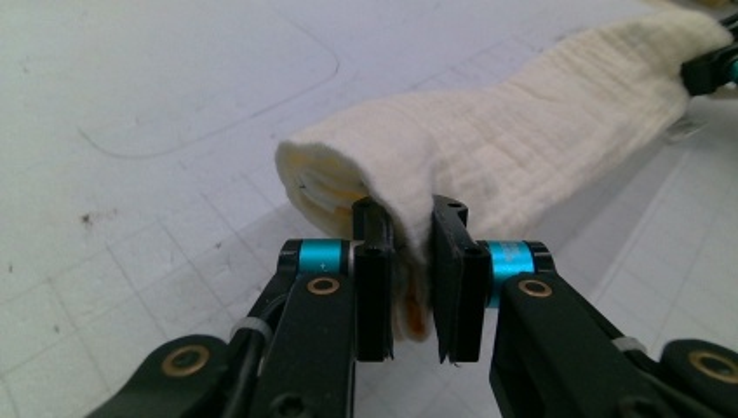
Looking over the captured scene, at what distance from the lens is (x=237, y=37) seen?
239 millimetres

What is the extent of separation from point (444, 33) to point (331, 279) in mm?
259

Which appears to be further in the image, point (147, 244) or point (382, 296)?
point (147, 244)

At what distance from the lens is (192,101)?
0.647 ft

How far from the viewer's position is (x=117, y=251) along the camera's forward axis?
14.1 cm

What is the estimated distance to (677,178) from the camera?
21.3 centimetres

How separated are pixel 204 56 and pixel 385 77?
0.108m

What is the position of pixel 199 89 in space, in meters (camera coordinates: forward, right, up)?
(0.204, -0.092, 0.065)

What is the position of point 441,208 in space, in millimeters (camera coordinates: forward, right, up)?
(99, 19, 0)

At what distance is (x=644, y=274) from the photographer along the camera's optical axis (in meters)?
0.169

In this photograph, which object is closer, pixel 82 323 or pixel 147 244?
pixel 82 323

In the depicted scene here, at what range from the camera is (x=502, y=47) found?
279 millimetres

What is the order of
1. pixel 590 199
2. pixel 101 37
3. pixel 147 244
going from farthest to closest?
pixel 101 37
pixel 590 199
pixel 147 244

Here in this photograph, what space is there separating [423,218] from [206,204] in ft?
0.339

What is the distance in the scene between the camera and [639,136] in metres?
0.201

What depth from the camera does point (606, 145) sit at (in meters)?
0.182

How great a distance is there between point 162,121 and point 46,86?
0.064 m

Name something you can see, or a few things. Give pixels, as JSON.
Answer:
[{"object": "cloth", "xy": [505, 148]}]
